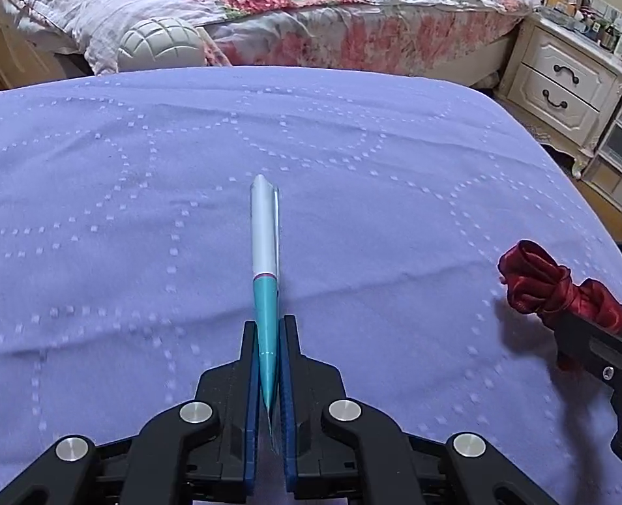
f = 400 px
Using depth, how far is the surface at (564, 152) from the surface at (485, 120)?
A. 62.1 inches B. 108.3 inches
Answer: A
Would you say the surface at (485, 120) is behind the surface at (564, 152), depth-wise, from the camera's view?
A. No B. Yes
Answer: A
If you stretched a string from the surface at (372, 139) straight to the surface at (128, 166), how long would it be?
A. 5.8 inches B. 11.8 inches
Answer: A
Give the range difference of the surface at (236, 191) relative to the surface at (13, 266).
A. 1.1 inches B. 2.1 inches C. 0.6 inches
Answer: B
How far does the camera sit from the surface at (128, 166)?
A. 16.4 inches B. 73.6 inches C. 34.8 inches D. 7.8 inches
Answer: D
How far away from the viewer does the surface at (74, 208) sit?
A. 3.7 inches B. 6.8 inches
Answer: B
